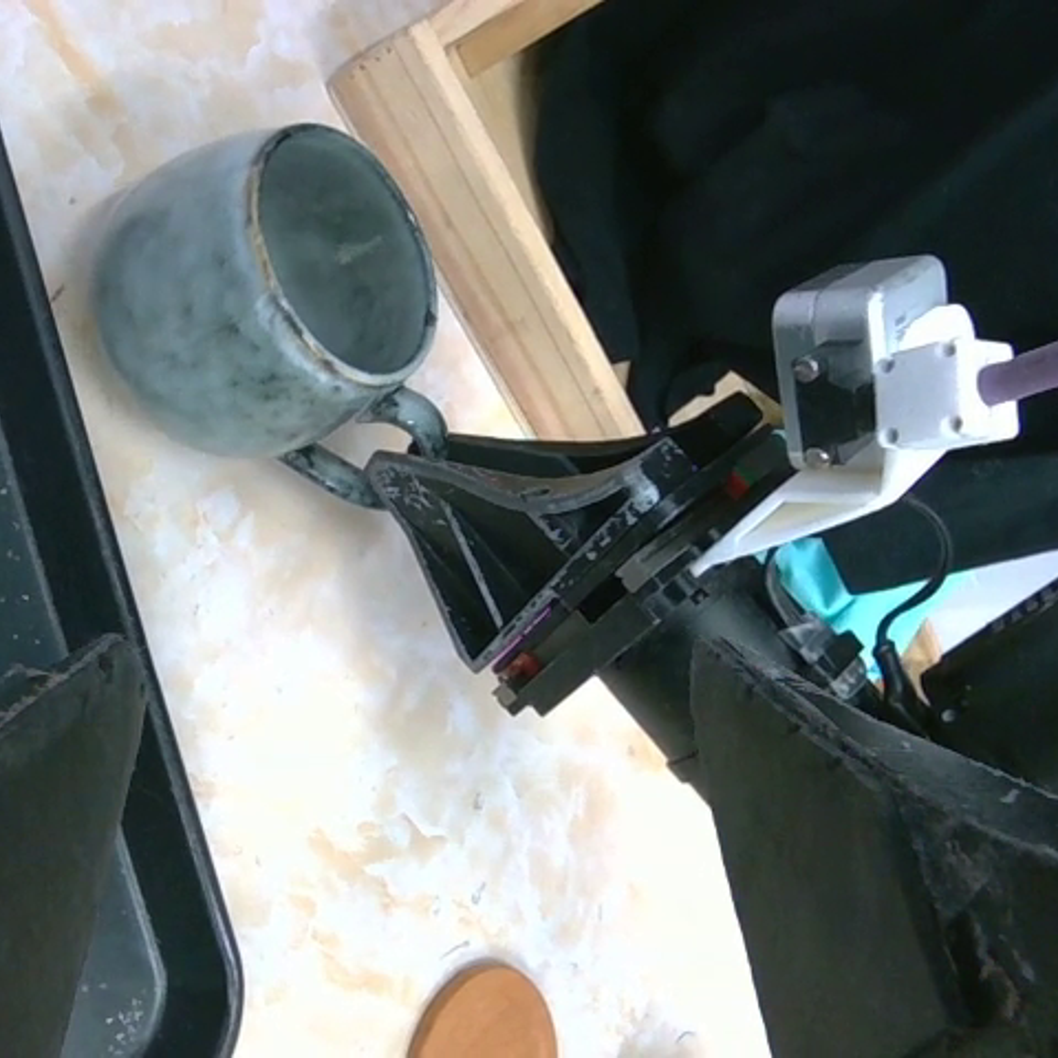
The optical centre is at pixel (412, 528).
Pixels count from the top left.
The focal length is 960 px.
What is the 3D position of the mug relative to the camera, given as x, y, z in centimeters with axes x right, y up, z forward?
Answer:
(-3.8, 6.6, 24.5)
